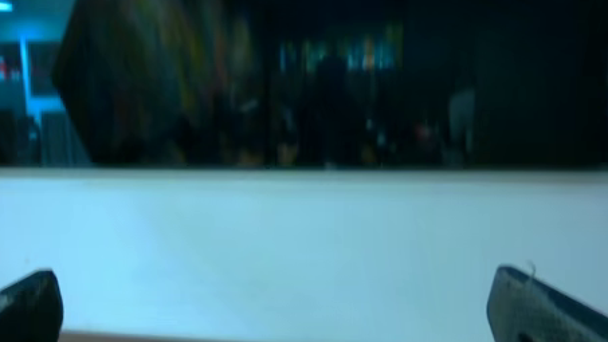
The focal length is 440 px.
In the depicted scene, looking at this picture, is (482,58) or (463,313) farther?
(463,313)

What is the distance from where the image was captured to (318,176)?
907mm

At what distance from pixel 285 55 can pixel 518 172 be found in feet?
1.675

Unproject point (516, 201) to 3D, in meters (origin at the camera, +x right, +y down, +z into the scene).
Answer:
(0.412, 0.059, 0.887)

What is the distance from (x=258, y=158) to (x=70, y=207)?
441mm

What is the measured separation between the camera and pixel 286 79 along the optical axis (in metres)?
0.878

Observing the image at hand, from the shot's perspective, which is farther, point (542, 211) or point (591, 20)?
point (542, 211)

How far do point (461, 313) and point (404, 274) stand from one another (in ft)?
0.465

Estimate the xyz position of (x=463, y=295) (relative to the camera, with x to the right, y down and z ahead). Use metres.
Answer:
(0.325, 0.254, 0.933)

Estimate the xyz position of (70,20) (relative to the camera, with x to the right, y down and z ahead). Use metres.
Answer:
(-0.509, -0.327, 0.892)

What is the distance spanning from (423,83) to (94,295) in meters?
0.858

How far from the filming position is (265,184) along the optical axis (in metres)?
0.911

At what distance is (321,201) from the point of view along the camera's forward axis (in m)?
0.909

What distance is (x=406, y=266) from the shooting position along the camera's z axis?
0.927 metres

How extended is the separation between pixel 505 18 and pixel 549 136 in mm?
238

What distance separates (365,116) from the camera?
2.881 feet

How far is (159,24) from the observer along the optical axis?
87.9 cm

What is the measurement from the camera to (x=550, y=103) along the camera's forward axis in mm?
842

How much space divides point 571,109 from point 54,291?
94.1cm

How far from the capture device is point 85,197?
93.7cm

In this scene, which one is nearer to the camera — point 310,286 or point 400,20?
point 400,20
